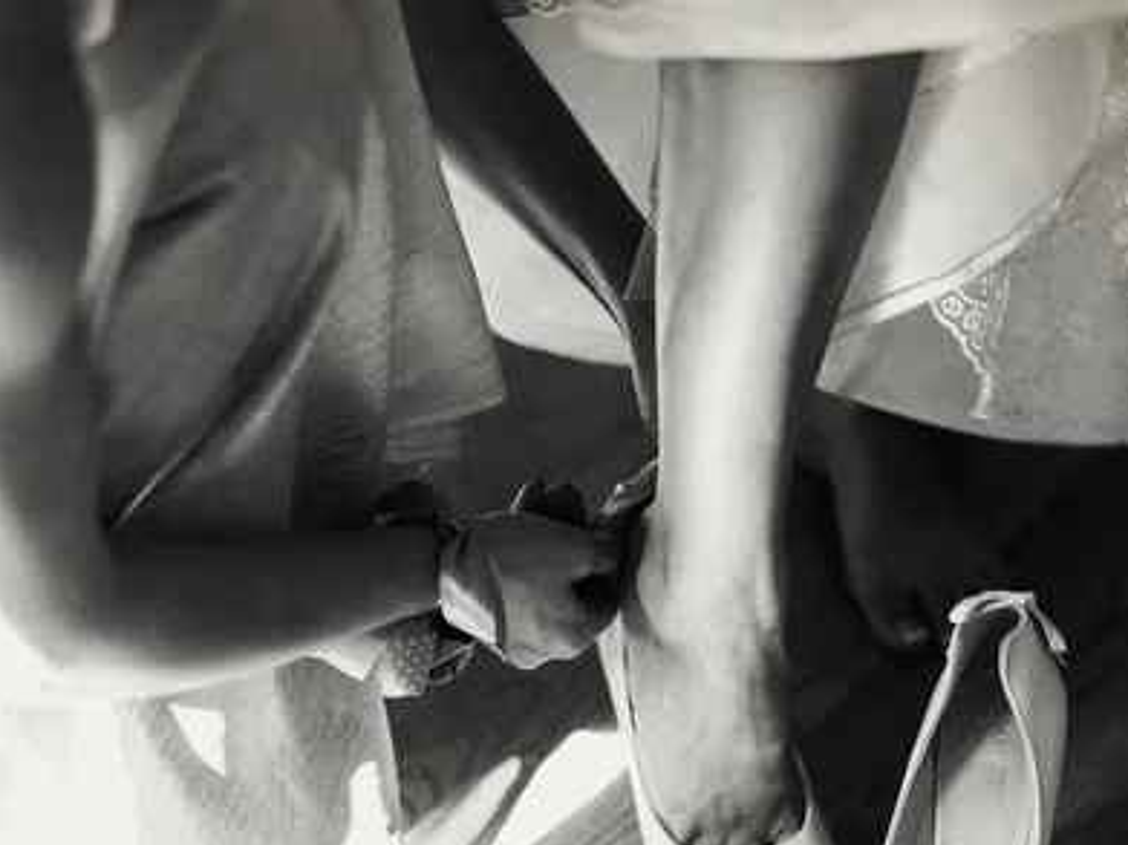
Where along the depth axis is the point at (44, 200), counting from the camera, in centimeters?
80.1 centimeters
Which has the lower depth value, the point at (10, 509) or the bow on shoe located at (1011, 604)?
the point at (10, 509)
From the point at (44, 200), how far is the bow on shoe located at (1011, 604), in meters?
0.441 meters
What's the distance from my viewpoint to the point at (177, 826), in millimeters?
1016 millimeters
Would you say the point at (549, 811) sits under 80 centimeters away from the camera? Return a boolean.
false
